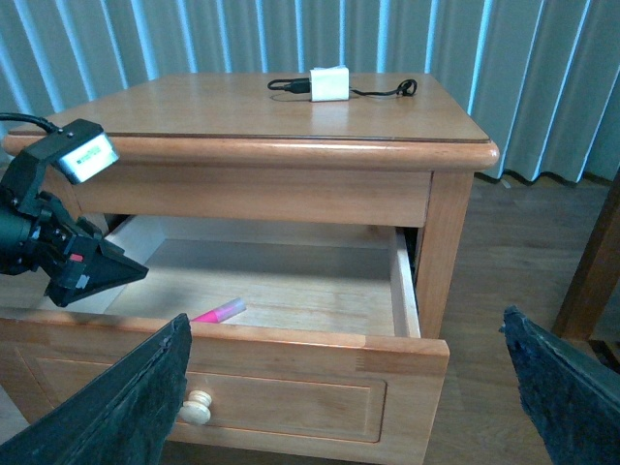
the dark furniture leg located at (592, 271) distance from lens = 63.0 cm
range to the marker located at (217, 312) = 42.5 cm
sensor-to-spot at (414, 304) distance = 34.6 cm
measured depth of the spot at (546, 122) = 130.6 cm
